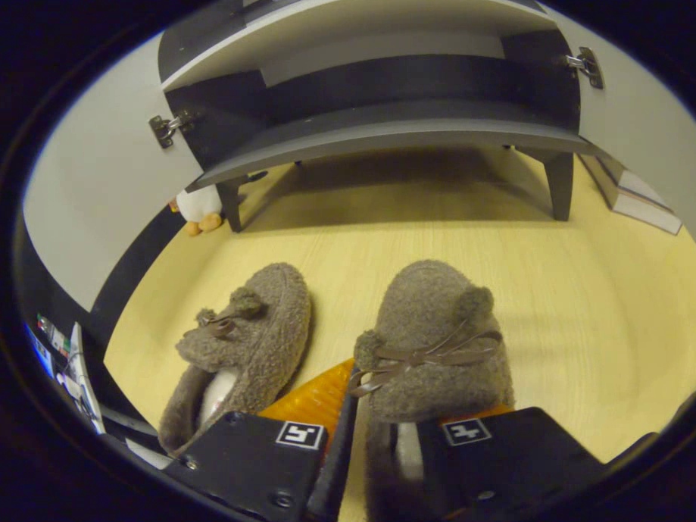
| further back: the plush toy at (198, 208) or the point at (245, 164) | The plush toy at (198, 208) |
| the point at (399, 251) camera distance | 0.243 m |
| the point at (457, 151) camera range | 0.389 m |
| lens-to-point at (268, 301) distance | 0.170 m |
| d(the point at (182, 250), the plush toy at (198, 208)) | 0.099 m |
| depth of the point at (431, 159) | 0.379 m |
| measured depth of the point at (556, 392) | 0.099 m |
